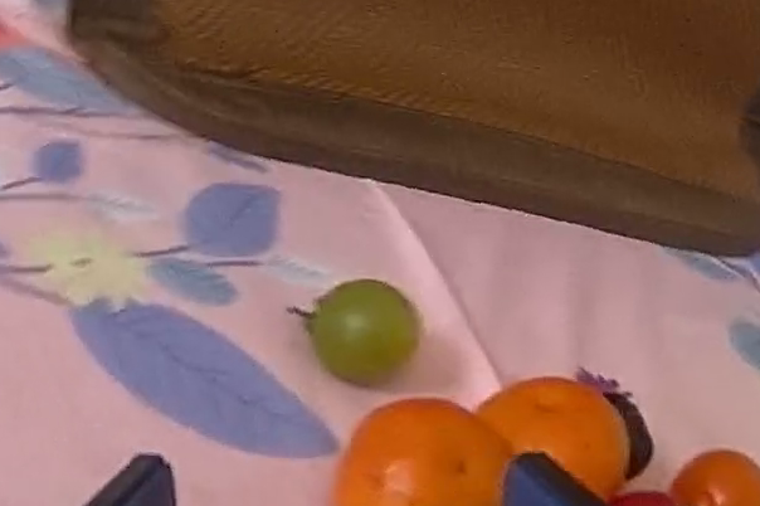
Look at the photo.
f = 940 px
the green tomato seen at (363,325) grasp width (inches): 1
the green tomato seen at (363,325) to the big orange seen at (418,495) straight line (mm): 60
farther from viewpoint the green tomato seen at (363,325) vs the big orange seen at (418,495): green tomato
